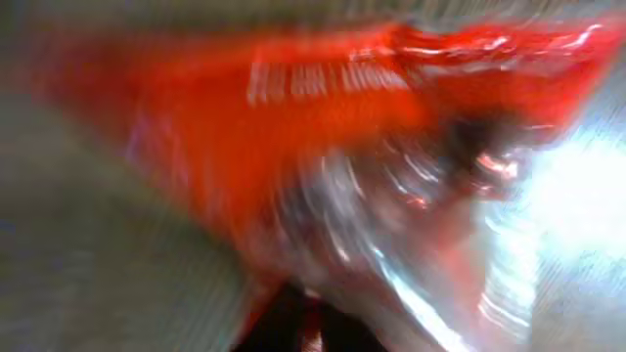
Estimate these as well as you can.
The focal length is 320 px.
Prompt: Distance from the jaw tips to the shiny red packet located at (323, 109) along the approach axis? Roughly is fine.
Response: 3 cm more.

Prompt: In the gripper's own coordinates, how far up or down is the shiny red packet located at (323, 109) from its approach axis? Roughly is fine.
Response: Move the gripper 5 cm up.

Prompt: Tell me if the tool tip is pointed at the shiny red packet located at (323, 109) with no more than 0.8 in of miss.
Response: No

